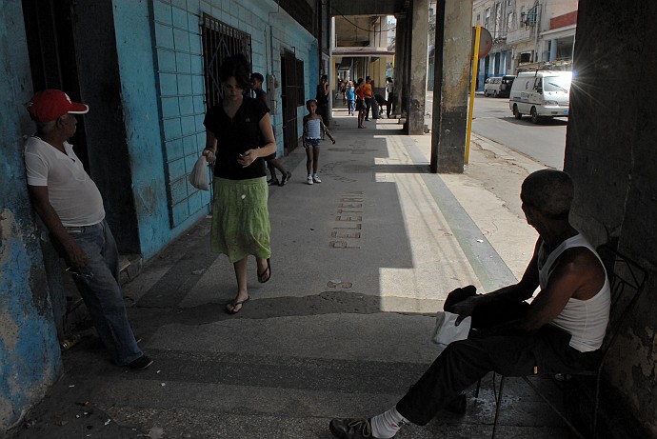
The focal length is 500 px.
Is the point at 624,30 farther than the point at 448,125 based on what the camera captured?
No

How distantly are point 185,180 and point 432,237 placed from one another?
292cm

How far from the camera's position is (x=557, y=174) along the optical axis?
2.22 metres

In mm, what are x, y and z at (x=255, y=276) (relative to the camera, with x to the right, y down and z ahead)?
(-667, 523, 4621)

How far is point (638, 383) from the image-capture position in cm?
231

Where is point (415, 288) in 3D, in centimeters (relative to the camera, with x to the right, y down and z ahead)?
(76, 60, 439)

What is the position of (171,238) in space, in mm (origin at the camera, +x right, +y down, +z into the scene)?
(-1707, 208, 5504)

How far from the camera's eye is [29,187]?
265 centimetres

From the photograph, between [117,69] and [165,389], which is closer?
[165,389]

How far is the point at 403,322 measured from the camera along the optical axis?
147 inches

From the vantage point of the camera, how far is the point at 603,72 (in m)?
2.71

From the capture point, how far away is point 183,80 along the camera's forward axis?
18.8 ft

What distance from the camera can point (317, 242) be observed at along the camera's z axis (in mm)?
5621

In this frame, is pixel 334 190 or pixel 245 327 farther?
pixel 334 190

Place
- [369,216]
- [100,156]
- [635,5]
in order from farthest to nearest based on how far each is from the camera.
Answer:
[369,216] → [100,156] → [635,5]

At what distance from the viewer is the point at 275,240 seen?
568 cm

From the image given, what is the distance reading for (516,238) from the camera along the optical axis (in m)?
5.72

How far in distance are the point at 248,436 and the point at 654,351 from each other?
1.93m

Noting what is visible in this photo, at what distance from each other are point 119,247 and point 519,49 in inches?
1852

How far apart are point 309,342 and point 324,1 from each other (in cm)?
1836

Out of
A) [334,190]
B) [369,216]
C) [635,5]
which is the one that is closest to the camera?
[635,5]

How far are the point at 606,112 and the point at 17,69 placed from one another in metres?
3.12

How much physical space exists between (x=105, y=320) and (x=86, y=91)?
2202mm
